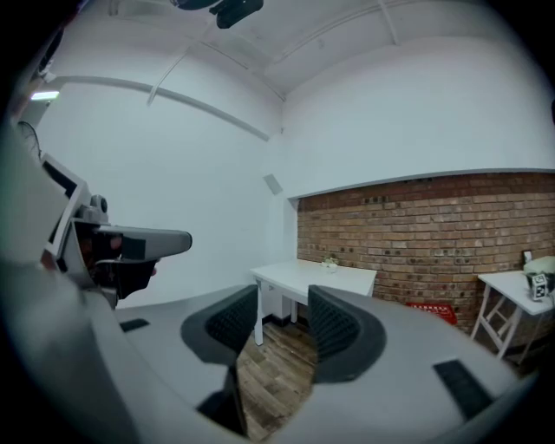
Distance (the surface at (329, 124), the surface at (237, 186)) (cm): 107.7
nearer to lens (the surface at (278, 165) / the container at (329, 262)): container at (329, 262)
